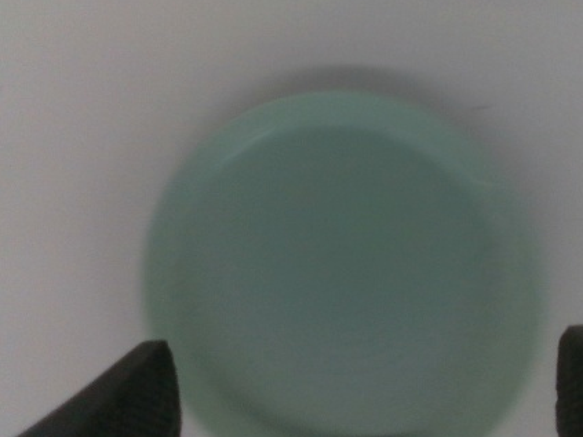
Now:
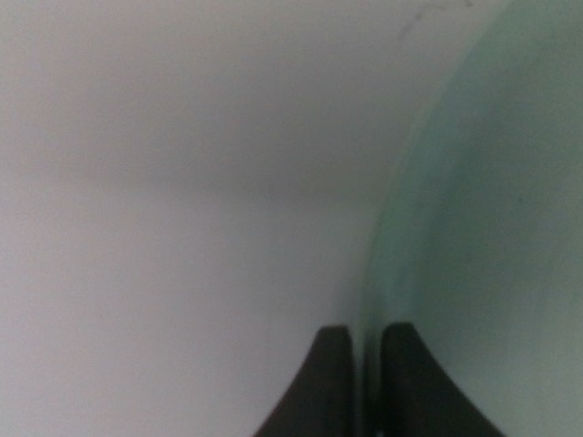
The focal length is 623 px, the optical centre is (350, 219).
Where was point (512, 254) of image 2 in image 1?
[251, 272]
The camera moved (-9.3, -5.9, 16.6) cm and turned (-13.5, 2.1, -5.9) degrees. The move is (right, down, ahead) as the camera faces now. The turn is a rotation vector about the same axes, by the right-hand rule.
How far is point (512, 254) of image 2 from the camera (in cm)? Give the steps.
Same point in image 1: (251, 272)
Lens distortion: small
Corrected for the turn = (251, 272) rotated by (13.5, -2.1, 5.9) degrees = (229, 113)
Disparity in x = 229 − 512 = -283 px
Pixels from centre = 229 − 350 = -121 px
Depth = (focal length × move right − pixels from centre × move ahead) / disparity = (623 × (-9.3) − (-121) × 16.6) / (-283) = (-5793.9 − (-2008.6)) / (-283) = -3785.3 / (-283) = 13.4 cm
